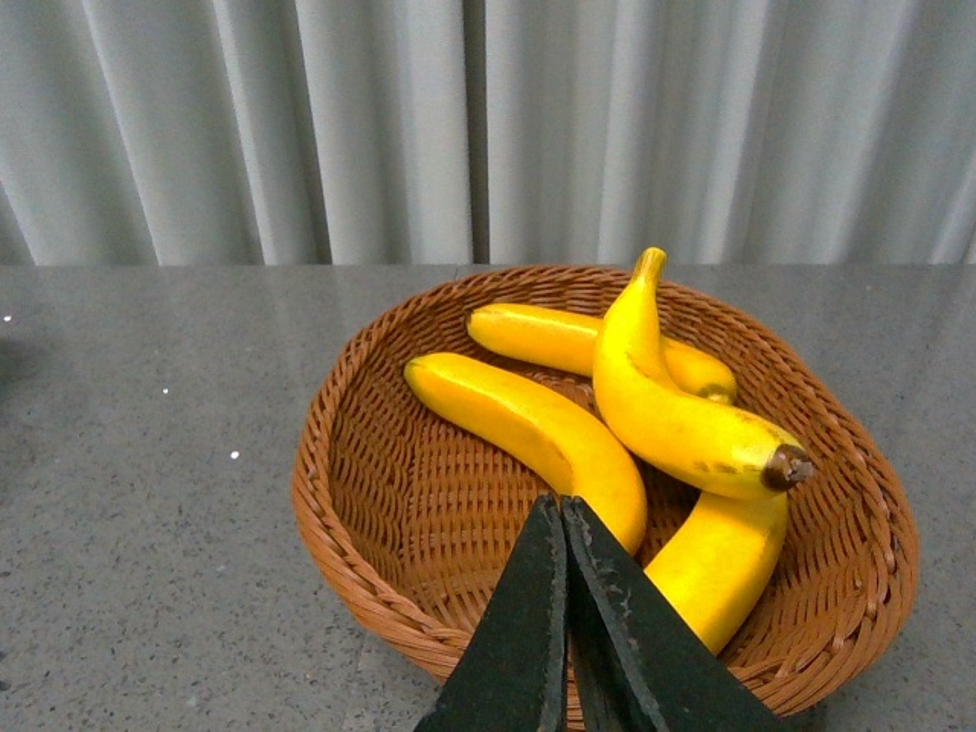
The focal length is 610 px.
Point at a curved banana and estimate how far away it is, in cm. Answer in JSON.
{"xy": [499, 404], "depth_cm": 33.5}
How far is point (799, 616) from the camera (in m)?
0.23
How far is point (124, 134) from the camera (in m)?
0.58
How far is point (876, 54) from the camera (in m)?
0.55
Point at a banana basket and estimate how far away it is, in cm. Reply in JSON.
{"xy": [412, 510], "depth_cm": 31.2}
